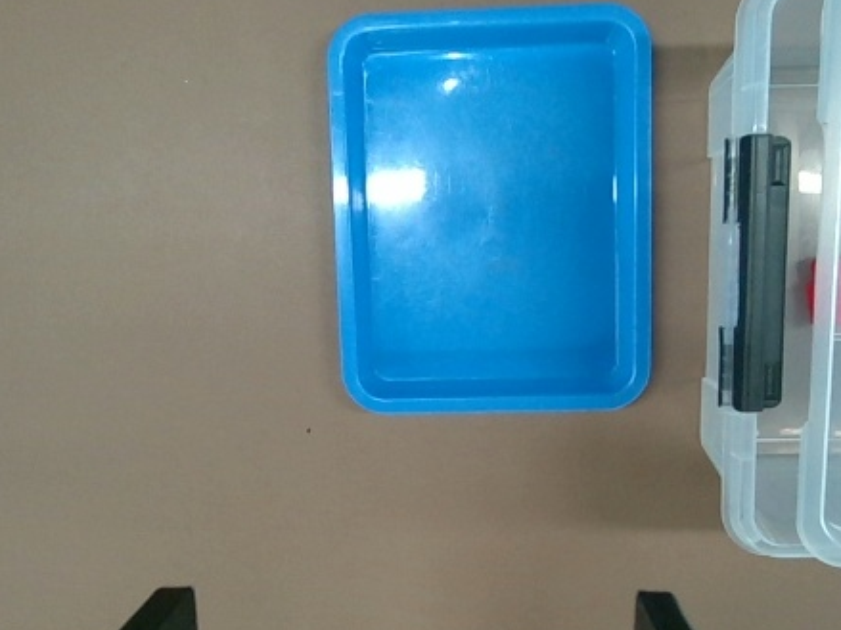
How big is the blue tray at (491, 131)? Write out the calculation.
Physical span ~ 32.9 cm
Opposite edges: (489, 10), (496, 410)
Apparent span = sqrt((496 - 489)**2 + (410 - 10)**2) = 400 px
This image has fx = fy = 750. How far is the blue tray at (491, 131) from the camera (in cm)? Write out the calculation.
Distance from the camera = focal length * physical span / apparent span = 750 * 32.9 / 400 = 61.7 cm
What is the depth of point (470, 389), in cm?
65.6
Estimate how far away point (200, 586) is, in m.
0.703
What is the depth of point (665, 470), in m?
0.670
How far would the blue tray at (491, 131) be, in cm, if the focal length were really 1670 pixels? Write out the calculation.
Distance from the camera = focal length * physical span / apparent span = 1670 * 32.9 / 400 = 137.4 cm
